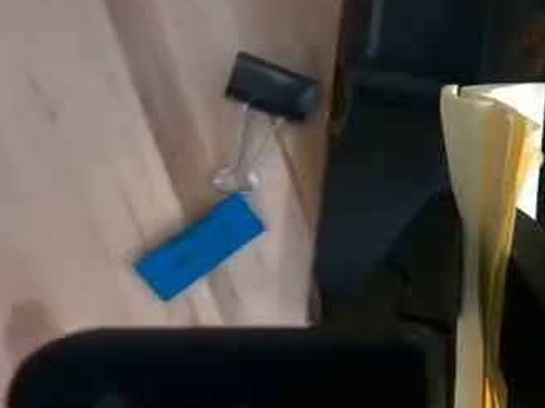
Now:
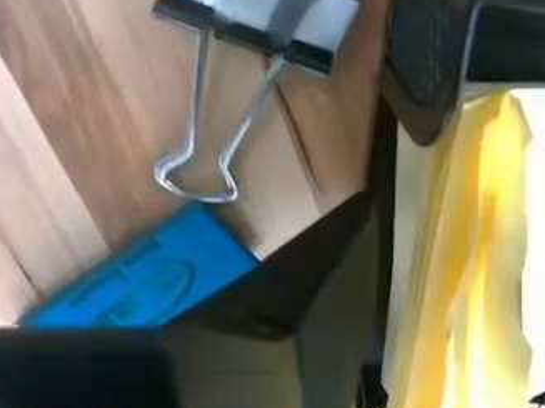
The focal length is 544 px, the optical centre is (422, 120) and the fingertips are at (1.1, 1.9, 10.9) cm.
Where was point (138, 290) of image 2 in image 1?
[201, 243]
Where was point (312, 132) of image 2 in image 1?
[293, 155]
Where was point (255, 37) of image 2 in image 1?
[269, 107]
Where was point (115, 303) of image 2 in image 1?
[188, 250]
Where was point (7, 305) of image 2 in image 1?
[129, 257]
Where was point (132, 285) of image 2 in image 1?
[198, 240]
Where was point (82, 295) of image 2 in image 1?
[170, 247]
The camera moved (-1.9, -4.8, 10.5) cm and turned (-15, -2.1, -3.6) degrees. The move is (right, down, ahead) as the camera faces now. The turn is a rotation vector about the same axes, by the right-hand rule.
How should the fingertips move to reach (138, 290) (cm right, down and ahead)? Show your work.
Match in image 1: (201, 243)
Lens distortion: small
Without the rotation = (201, 243) rotated by (15, 2.1, 3.6) degrees = (226, 85)
Disparity in y = 85 - 290 = -205 px
Pixels from centre = 85 - 120 = -35 px
Depth = (focal length · move down - pixels from centre · move ahead) / disparity = (544 · (-4.8) - (-35) · 10.5) / (-205) = (-2611.2 - (-367.5)) / (-205) = -2243.7 / (-205) = 10.9 cm
Right of the camera = (x - centre x) · depth / focal length = (138 - 422) · 10.9 / 544 = -5.7 cm
Down from the camera = (y - centre y) · depth / focal length = (290 - 120) · 10.9 / 544 = 3.4 cm
From the fingertips = (right, down, depth) - fingertips = (-5.7, 3.4, 10.9) - (1.1, 1.9, 10.9) = (-6.8, 1.5, 0.0) cm
Is that point where the fingertips would close? no
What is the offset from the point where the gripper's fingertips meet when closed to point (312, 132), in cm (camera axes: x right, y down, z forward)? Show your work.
Match in image 1: (293, 155)
Lens distortion: small
Without the rotation = (293, 155) rotated by (15, 2.1, 3.6) degrees = (314, 4)
Disparity in y = 4 - 132 = -128 px
Pixels from centre = 4 - 120 = -116 px
Depth = (focal length · move down - pixels from centre · move ahead) / disparity = (544 · (-4.8) - (-116) · 10.5) / (-128) = (-2611.2 - (-1218)) / (-128) = -1393.2 / (-128) = 10.9 cm
Right of the camera = (x - centre x) · depth / focal length = (312 - 422) · 10.9 / 544 = -2.2 cm
Down from the camera = (y - centre y) · depth / focal length = (132 - 120) · 10.9 / 544 = 0.2 cm
From the fingertips = (right, down, depth) - fingertips = (-2.2, 0.2, 10.9) - (1.1, 1.9, 10.9) = (-3.3, -1.7, 0.0) cm
Is that point where the fingertips would close? maybe
